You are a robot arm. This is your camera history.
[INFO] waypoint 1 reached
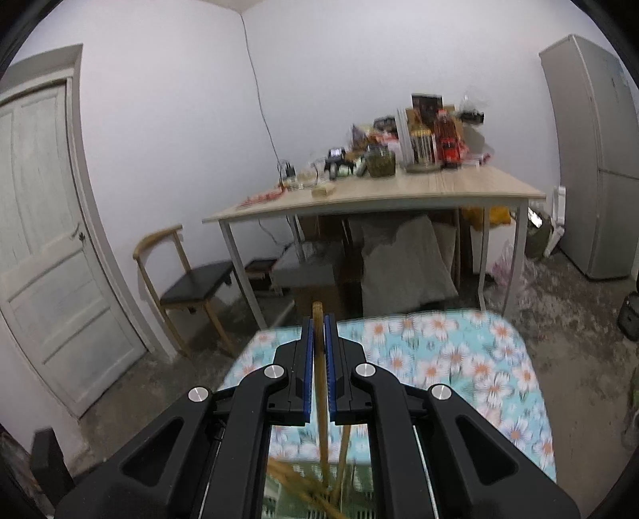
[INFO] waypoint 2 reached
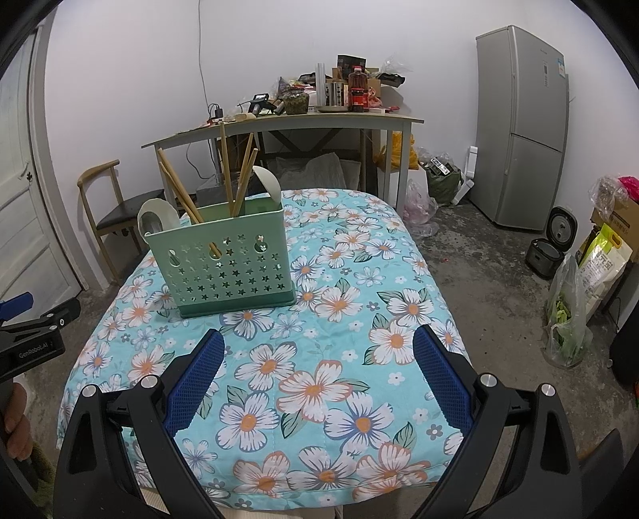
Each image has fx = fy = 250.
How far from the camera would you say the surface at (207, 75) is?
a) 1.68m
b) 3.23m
a
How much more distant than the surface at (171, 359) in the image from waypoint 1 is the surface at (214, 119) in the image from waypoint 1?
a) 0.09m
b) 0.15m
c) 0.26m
c
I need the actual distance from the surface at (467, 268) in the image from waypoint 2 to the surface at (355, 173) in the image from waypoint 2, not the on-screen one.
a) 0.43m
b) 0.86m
b
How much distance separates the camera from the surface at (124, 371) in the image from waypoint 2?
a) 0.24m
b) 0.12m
a
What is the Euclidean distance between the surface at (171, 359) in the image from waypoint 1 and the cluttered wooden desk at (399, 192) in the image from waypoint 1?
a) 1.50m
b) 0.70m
a
